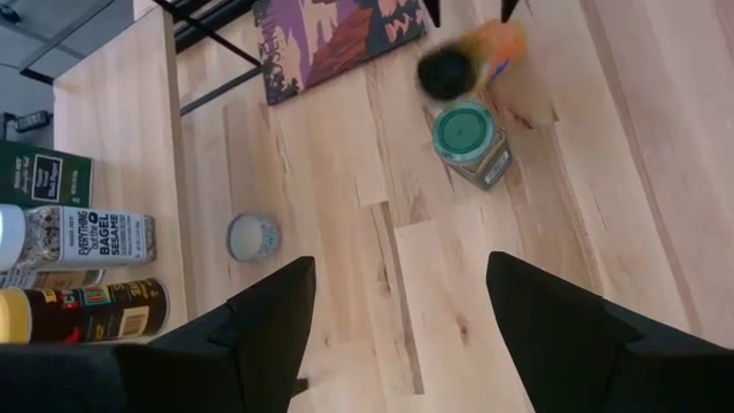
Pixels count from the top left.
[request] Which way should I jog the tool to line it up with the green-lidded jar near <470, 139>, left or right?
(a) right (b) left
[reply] (a)
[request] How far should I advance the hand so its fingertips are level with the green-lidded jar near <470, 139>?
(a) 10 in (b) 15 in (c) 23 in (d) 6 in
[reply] (d)
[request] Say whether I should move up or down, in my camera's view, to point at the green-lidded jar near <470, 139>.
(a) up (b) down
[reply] (a)
